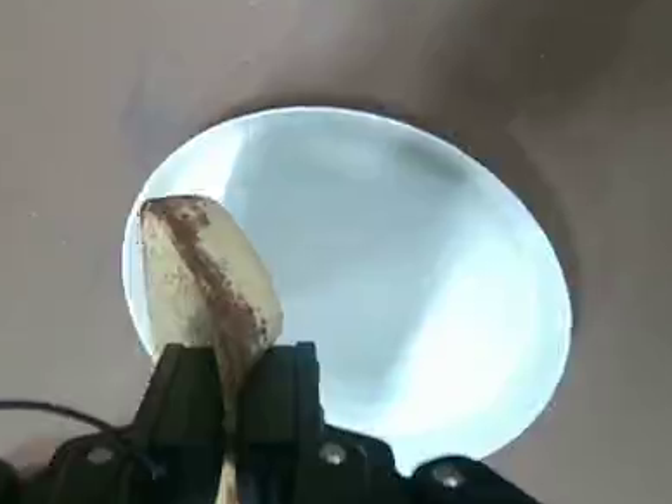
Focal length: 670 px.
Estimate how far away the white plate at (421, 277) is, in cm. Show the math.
Physical size ~ 18.1 cm
Edges: (151, 177), (561, 371)
Size in the image = sqrt((561 - 151)**2 + (371 - 177)**2) = 454 px
Distance from the camera = focal length * physical size / size in the image = 670 * 18.1 / 454 = 26.7 cm
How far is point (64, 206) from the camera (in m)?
0.315
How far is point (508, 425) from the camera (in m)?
0.281
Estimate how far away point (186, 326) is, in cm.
15.0
